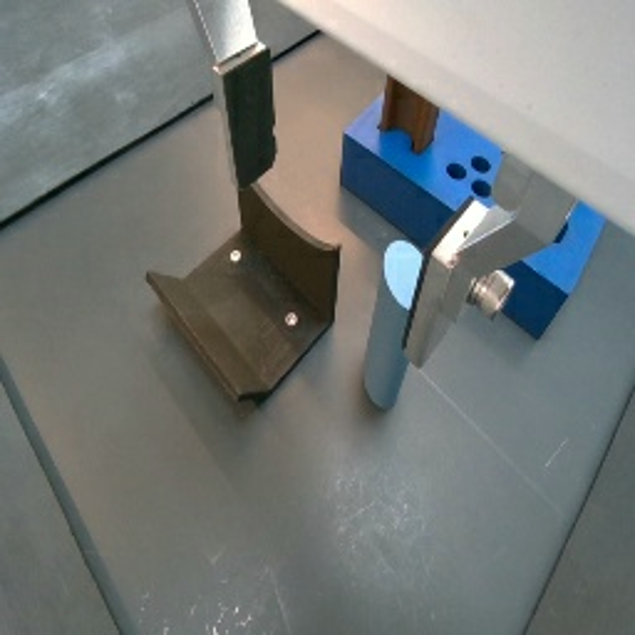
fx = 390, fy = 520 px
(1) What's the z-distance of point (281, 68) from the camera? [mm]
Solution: 525 mm.
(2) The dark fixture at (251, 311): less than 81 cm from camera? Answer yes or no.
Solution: Yes.
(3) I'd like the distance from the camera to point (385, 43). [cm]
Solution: 7.8 cm.
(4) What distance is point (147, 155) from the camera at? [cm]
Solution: 44.1 cm.
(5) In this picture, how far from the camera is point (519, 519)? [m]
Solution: 0.273 m.
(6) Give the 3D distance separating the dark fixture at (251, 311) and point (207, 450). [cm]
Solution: 9.6 cm.
